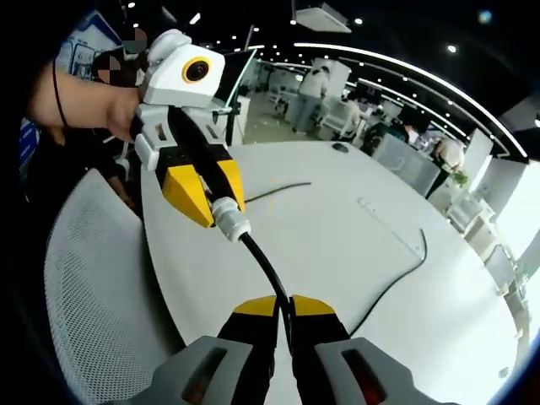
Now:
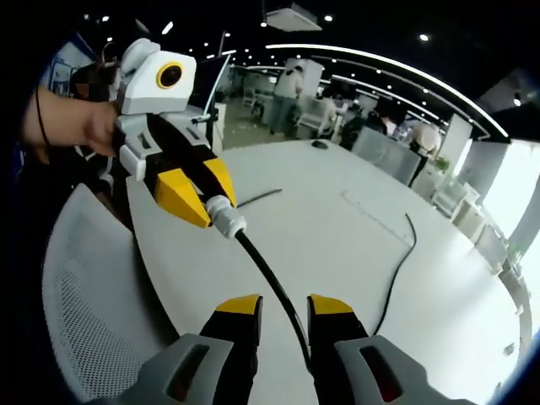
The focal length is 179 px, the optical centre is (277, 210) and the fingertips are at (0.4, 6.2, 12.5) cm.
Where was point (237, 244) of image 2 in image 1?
[242, 246]
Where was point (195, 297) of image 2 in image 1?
[198, 294]
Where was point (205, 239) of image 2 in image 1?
[213, 236]
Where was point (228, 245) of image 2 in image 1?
[235, 244]
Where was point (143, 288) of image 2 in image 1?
[147, 279]
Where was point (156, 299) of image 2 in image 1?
[159, 292]
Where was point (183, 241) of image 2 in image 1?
[191, 236]
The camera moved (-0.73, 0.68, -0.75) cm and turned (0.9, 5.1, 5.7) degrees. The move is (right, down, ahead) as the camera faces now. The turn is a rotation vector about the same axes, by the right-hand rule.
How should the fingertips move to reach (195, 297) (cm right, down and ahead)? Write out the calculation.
Same point in image 1: (198, 294)
Lens distortion: too large to triangulate
Depth by eye ≈ 23.1 cm
Right of the camera ≈ -12.8 cm
Down from the camera ≈ 13.5 cm
From the fingertips = (right, down, depth) - fingertips = (-12.8, 13.5, 23.1) - (0.4, 6.2, 12.5) = (-13.2, 7.3, 10.6) cm
Would closing now pinch that exact spot? no
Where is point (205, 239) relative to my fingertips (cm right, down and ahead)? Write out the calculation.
Same point in image 1: (213, 236)
Lens distortion: small
Corrected for the turn = (213, 236) rotated by (-0.9, -5.1, -5.7) degrees = (197, 247)
Parallax in x = 197 - 205 = -8 px, too small to triangulate
Depth by eye ≈ 32.3 cm
Right of the camera ≈ -14.0 cm
Down from the camera ≈ 5.7 cm
From the fingertips = (right, down, depth) - fingertips = (-14.0, 5.7, 32.3) - (0.4, 6.2, 12.5) = (-14.4, -0.5, 19.8) cm
Would closing now pinch that exact spot? no
